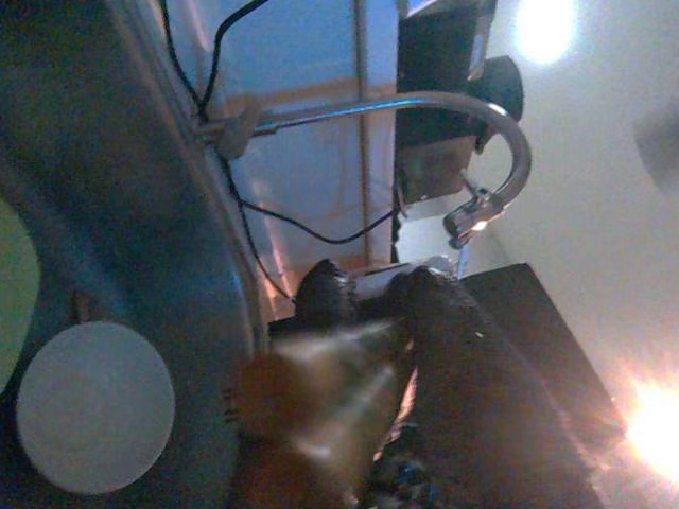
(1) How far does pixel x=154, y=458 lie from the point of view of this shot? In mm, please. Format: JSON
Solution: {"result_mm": 438}
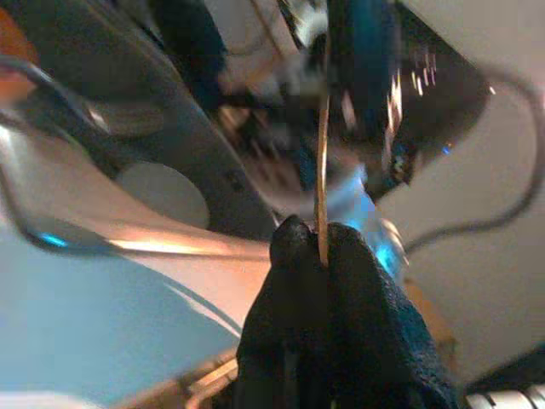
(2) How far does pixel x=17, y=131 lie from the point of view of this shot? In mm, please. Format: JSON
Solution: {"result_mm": 158}
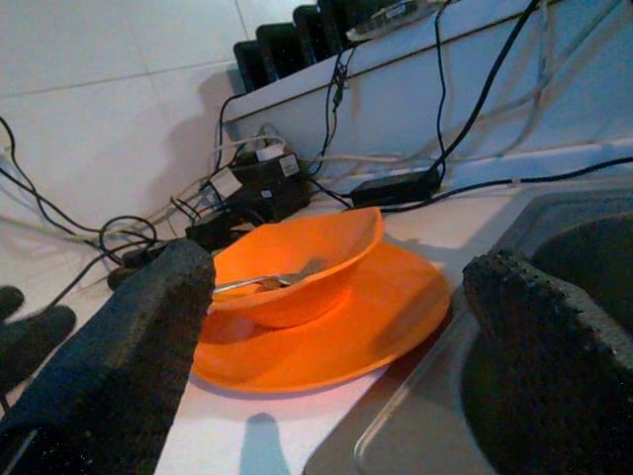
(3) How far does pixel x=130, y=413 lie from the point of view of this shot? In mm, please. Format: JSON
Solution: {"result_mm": 61}
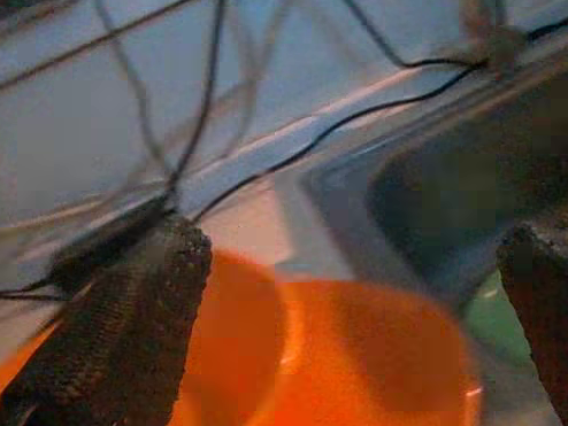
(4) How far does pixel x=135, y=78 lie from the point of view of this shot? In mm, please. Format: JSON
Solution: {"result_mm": 466}
